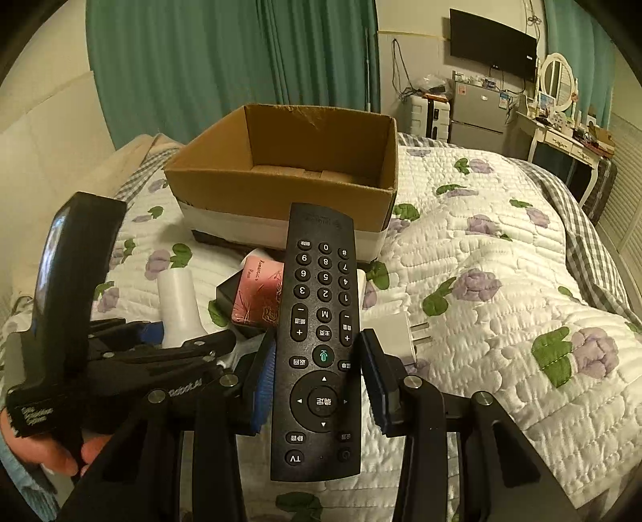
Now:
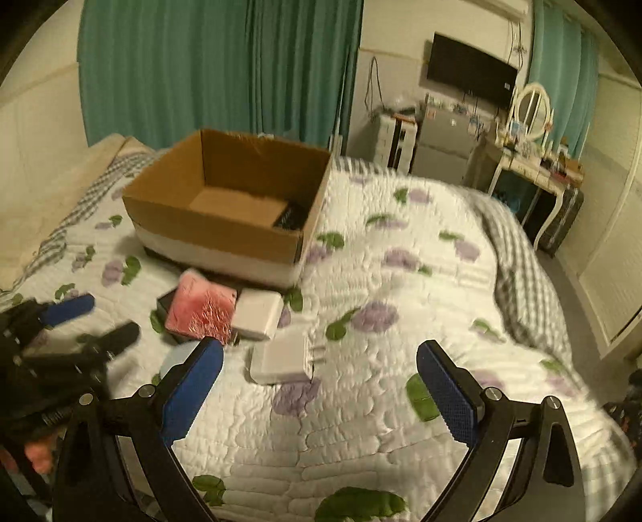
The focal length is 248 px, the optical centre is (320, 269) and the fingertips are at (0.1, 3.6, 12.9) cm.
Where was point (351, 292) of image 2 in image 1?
[441, 262]
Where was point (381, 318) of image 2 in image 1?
[484, 285]
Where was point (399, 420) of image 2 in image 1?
[533, 390]
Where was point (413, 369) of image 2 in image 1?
[532, 334]
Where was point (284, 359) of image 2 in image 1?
[389, 339]
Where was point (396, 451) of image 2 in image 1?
[535, 425]
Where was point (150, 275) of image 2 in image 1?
[204, 262]
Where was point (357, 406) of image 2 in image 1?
[483, 383]
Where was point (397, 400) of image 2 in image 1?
[527, 369]
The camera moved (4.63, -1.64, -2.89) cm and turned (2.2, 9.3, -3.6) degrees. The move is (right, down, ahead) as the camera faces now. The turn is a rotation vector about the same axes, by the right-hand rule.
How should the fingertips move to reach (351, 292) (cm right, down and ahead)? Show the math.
In image 1: (441, 262)
Lens distortion: too large to triangulate
Depth by eye ≈ 26.6 cm
Right of the camera = (x - centre x) · depth / focal length = (351 - 320) · 26.6 / 248 = 3.3 cm
Down from the camera = (y - centre y) · depth / focal length = (292 - 269) · 26.6 / 248 = 2.5 cm
Offset = (right, down, depth) - fingertips = (3.3, 2.5, 26.6) - (0.1, 3.6, 12.9) = (3.2, -1.1, 13.7) cm
Between the fingers? no
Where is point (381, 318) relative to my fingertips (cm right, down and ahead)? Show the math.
In image 1: (484, 285)
Lens distortion: too large to triangulate
Depth by eye ≈ 20.9 cm
Right of the camera ≈ 5.3 cm
Down from the camera ≈ 4.2 cm
Offset = (right, down, depth) - fingertips = (5.3, 4.2, 20.9) - (0.1, 3.6, 12.9) = (5.2, 0.6, 8.0) cm
Between the fingers? no
